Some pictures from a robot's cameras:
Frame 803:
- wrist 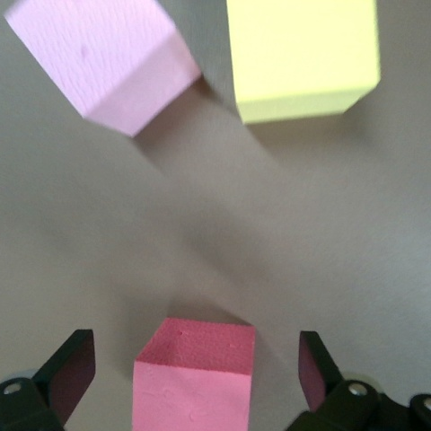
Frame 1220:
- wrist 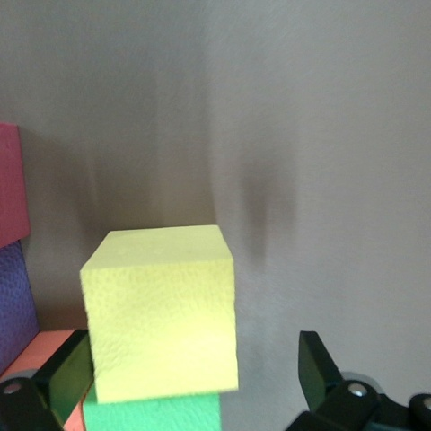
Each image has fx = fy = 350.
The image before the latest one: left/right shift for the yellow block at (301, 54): 4.5 centimeters right
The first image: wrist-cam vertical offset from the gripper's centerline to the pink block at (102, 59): 13.5 centimeters up
